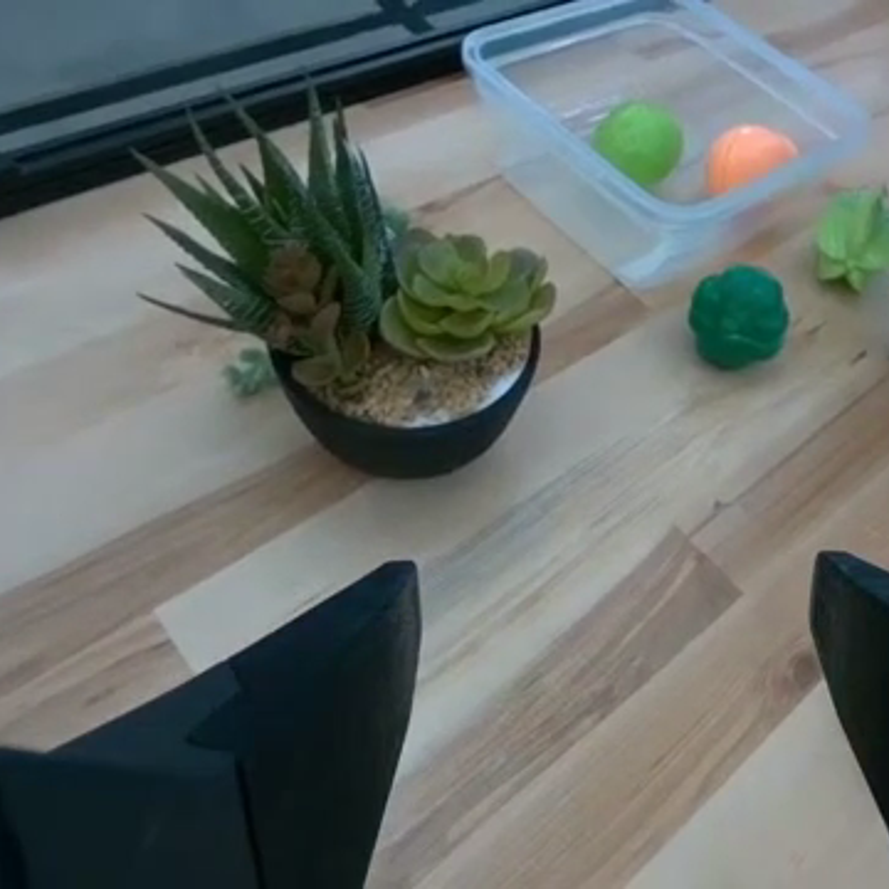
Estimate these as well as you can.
The horizontal offset in the image from the tool tip to the ball at <638, 137> is 4.3 cm to the right.
The image puts the ball at <638, 137> at a depth of 43.3 cm.
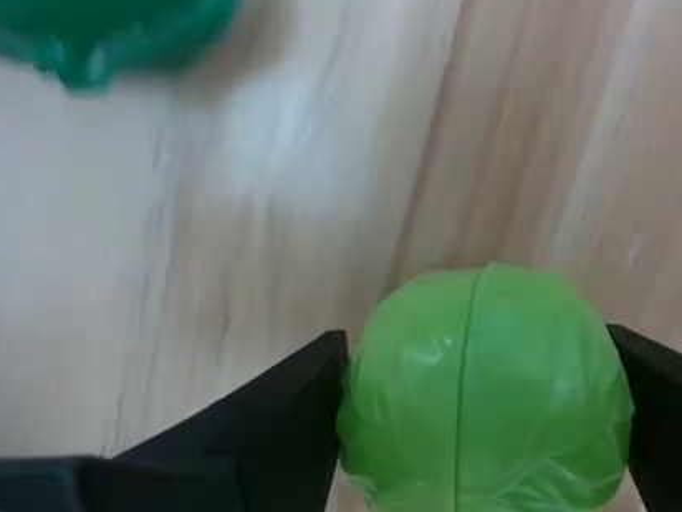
The image puts the round green toy vegetable at <489, 408> at a depth of 7.7 cm.
